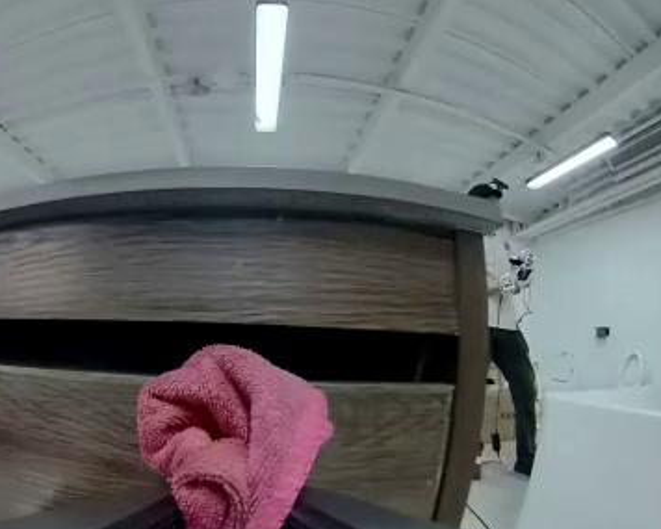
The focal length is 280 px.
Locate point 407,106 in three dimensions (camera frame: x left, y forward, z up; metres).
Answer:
(-0.764, 2.697, 1.468)

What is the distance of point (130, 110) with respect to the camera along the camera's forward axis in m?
2.173

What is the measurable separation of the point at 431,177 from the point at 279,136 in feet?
6.517

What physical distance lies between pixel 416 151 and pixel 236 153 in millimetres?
1996

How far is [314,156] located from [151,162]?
1926 millimetres

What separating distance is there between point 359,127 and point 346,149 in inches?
14.89

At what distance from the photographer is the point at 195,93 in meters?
1.854

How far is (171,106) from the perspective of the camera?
7.011 feet

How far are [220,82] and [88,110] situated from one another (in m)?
1.429

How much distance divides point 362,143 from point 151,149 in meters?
2.253

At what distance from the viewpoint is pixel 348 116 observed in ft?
9.208

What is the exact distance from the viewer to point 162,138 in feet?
8.686

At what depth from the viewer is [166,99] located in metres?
1.994

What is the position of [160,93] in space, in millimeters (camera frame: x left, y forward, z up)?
(1209, 1919, 1458)

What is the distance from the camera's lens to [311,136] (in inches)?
119.96

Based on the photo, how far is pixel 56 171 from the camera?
252.2 centimetres

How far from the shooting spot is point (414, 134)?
306.7cm

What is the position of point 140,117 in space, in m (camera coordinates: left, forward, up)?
(1.685, 2.297, 1.556)
